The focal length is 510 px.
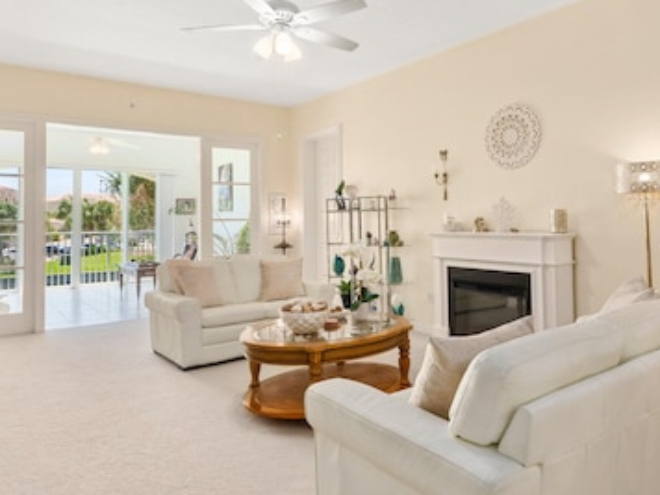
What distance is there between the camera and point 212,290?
4727 mm

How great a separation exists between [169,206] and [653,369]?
9660 millimetres

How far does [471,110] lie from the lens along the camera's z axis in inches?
194

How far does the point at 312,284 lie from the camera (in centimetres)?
527

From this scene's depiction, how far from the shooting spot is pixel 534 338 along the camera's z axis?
160 centimetres

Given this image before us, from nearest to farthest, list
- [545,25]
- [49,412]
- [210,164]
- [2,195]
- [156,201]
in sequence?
1. [49,412]
2. [545,25]
3. [2,195]
4. [210,164]
5. [156,201]

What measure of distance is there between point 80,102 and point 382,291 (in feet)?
13.8

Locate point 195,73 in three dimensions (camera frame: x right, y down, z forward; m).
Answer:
(-1.56, -2.05, 5.87)

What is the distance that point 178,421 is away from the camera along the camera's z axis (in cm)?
330

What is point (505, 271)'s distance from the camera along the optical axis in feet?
14.6

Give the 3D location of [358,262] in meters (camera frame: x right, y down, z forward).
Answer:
(0.24, 0.10, 4.10)

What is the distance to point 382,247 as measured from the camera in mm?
6029

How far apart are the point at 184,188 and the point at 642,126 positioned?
8.35m

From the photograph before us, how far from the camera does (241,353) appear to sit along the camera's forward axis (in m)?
4.73

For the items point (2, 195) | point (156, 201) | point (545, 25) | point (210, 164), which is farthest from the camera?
point (156, 201)

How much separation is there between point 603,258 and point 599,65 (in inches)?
60.4

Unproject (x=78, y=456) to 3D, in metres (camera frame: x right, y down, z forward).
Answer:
(-1.33, 1.10, 2.86)

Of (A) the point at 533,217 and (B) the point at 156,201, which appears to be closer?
(A) the point at 533,217

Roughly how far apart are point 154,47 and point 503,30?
3.38 meters

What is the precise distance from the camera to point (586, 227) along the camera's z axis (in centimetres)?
407

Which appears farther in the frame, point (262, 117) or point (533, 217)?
point (262, 117)

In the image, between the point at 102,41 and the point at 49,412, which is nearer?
the point at 49,412

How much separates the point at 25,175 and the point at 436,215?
4551 mm
